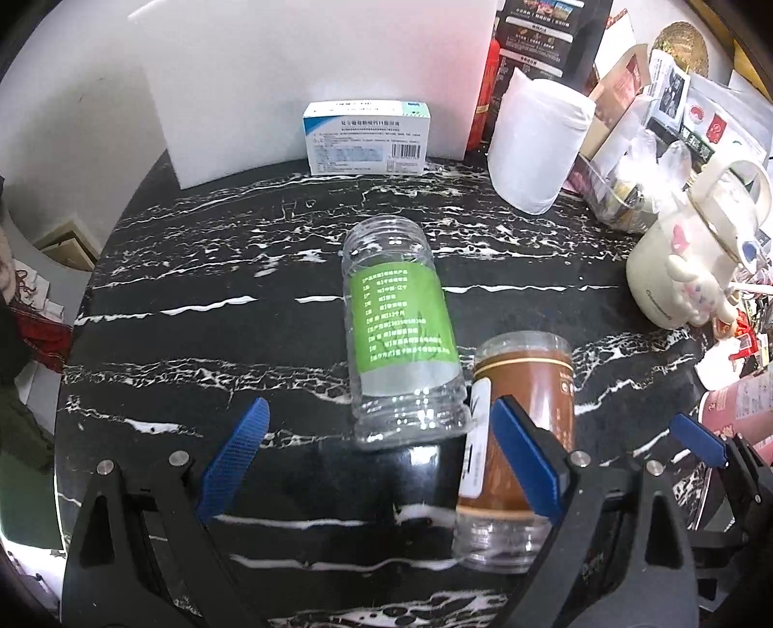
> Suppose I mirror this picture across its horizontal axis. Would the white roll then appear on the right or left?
right
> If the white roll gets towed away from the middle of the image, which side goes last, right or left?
left
